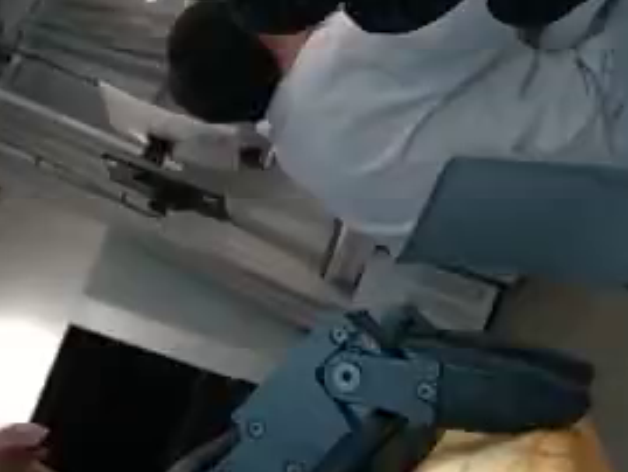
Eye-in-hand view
**Question:** What is the distance between the camera and point x=374, y=202 (m)?
**Answer:** 1.30

**Question:** I need the depth offset of point x=395, y=185 relative to point x=318, y=354, please. (in m)
**Answer:** 1.07

**Question:** Checking: how far is point x=323, y=94 from my camera right now (m)?
**Answer:** 1.21

**Question:** Checking: how far is point x=395, y=185 from point x=372, y=181 (m)?
**Answer:** 0.03

**Question:** the camera and point x=372, y=181 less than 2 m apart?
**Answer:** Yes.

**Question:** What's the depth to point x=461, y=400 (m)?
**Answer:** 0.17

**Question:** How far is point x=318, y=354 to point x=374, y=202 (m)?
**Answer:** 1.12

